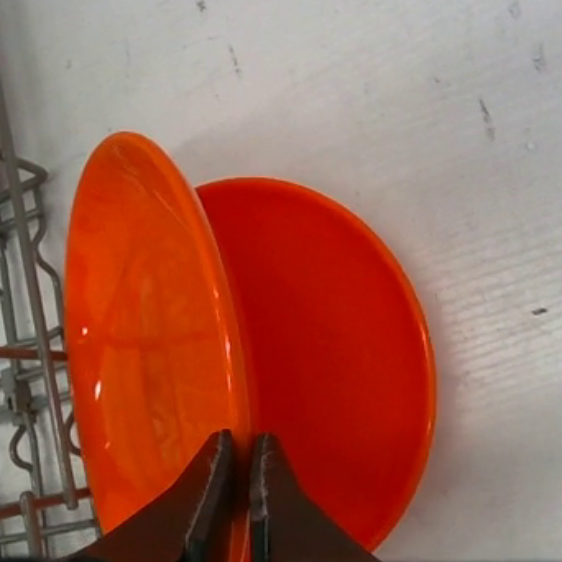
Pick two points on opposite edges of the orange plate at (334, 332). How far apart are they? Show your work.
Physical size ~ 12.8 cm
Edges: (294, 185), (380, 541)
Apparent size = sqrt((380 - 294)**2 + (541 - 185)**2) = 366 px
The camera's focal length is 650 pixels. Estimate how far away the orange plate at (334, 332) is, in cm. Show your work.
Depth = focal length * physical size / apparent size = 650 * 12.8 / 366 = 22.7 cm
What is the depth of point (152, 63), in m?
0.272
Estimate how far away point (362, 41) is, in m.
0.237
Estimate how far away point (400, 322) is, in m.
0.222
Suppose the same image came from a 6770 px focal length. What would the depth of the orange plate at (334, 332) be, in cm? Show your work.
Depth = focal length * physical size / apparent size = 6770 * 12.8 / 366 = 236.8 cm
